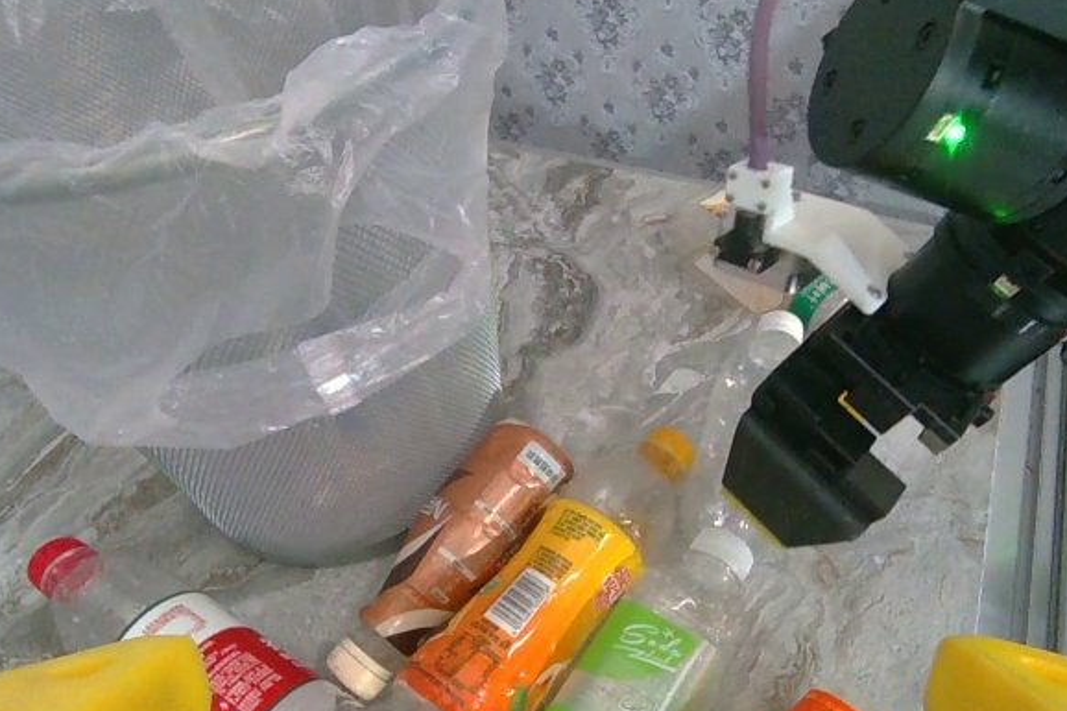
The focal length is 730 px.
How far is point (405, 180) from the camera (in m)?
0.254
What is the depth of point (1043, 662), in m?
0.080
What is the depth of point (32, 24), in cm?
34.3
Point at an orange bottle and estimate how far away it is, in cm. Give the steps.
Location: (501, 658)
Endpoints: (525, 543), (605, 614)
Apparent span = √((605 - 525)² + (614 - 543)²) = 107 px
Actual span ≈ 5.3 cm
Depth = focal length · actual span / apparent span = 730 · 5.3 / 107 = 36.2 cm
